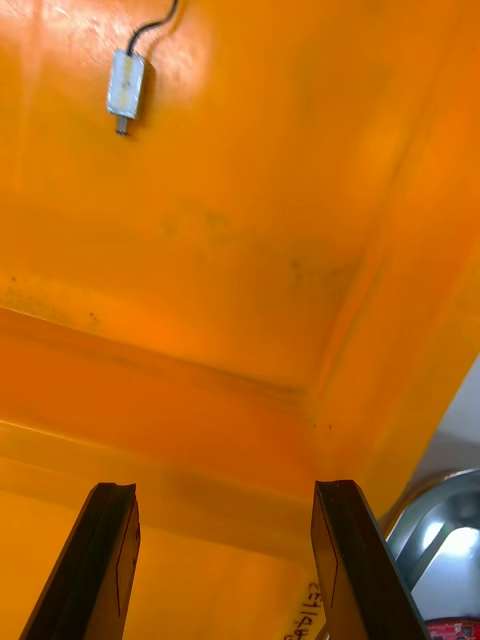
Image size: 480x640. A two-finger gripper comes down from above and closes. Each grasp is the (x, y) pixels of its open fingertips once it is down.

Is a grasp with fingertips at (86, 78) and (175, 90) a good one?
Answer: Yes

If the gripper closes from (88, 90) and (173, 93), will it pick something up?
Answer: Yes

